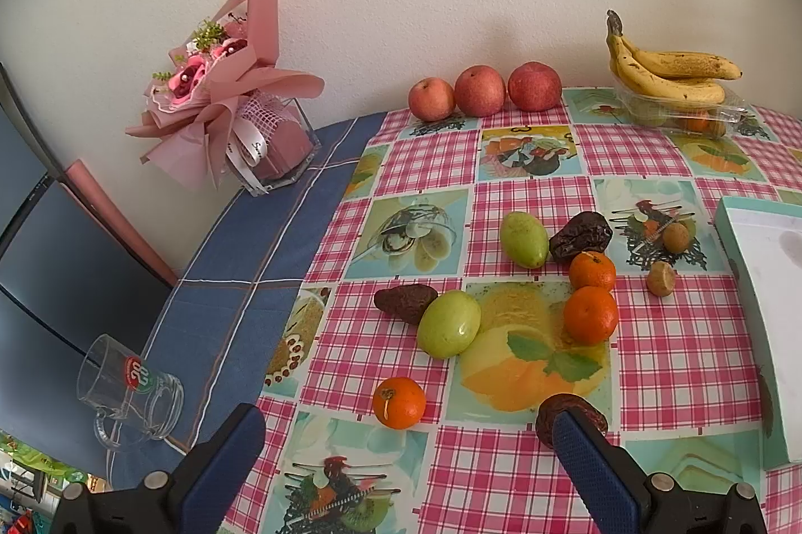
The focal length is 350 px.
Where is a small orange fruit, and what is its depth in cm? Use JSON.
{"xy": [398, 402], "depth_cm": 21.6}
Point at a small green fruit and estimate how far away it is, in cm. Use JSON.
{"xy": [523, 235], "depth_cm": 25.2}
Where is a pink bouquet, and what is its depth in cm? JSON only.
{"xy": [217, 113], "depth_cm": 33.9}
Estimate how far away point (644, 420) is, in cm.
17.6
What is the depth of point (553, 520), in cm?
16.4
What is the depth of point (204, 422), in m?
0.30
